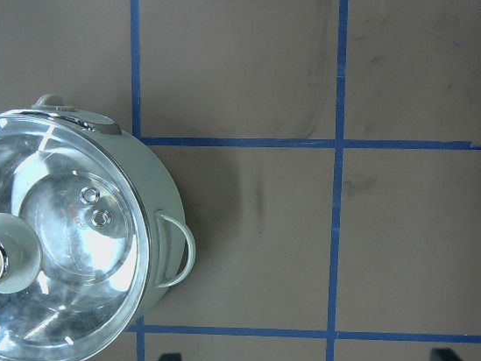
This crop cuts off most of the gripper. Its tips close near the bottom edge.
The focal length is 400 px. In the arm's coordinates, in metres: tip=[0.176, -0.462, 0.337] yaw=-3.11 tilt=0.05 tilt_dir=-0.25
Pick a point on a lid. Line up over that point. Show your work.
Lid: pixel (69, 253)
Where the gripper would land: (297, 235)
Error right in the image ≈ -0.253 m
Error up in the image ≈ -0.010 m
Image right, in the arm's axes = (cos(yaw), sin(yaw)) = (cos(-3.11), sin(-3.11)) = (-1.000, -0.032)
Image up, in the arm's axes = (-sin(yaw), cos(yaw)) = (0.032, -1.000)
Move = error right × image right + error up × image up = -0.253 × (-1.000, -0.032) + (-0.010) × (0.032, -1.000) = (0.253, 0.018) m
Target = tip + move = (0.176, -0.462) + (0.253, 0.018) = (0.429, -0.444) m
Distance to move = √(0.253² + 0.018²) = 0.254 m
Already lined up (within 0.02 m)? 0.254 ≥ 0.02, so no
